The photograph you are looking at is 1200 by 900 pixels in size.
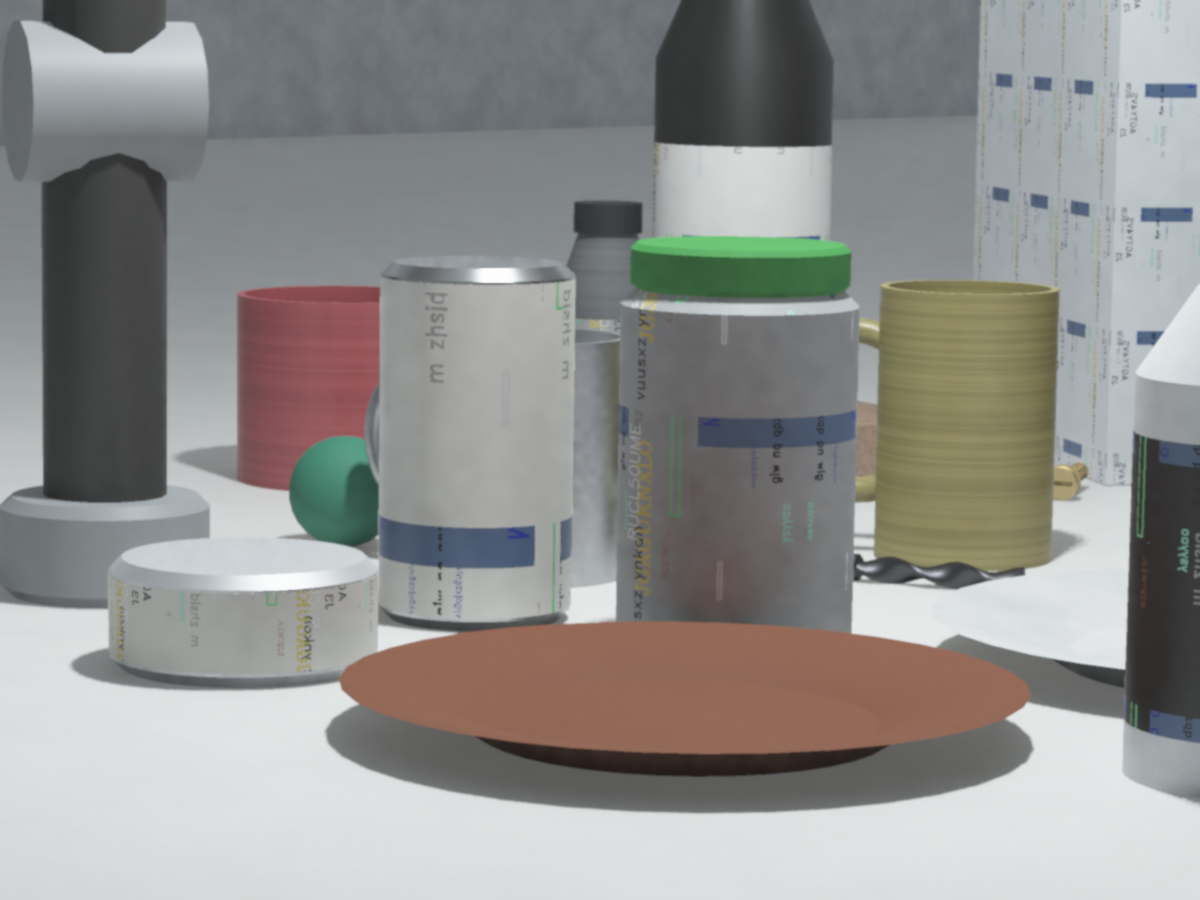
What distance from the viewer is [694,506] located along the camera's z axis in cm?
115.3

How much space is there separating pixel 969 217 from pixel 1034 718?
2.449 meters

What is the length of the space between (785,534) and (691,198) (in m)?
0.388

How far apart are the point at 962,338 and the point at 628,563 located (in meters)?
0.227

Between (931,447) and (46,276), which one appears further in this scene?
(931,447)

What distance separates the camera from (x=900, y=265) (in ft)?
9.428

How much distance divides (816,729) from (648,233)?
2180 millimetres

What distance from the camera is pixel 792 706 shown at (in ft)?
3.530

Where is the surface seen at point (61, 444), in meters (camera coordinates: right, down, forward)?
(-0.187, -0.002, 1.259)

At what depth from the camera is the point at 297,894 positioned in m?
0.861

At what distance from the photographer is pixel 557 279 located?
3.972 ft

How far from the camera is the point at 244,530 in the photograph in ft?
4.700

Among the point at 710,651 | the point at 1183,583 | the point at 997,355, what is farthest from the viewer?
the point at 997,355

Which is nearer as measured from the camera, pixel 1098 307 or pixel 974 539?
pixel 974 539

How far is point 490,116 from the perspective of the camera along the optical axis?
543.1cm

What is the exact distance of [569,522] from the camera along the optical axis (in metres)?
1.233

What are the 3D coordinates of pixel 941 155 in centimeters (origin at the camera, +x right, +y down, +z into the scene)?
(45.6, -39.3, 483.0)

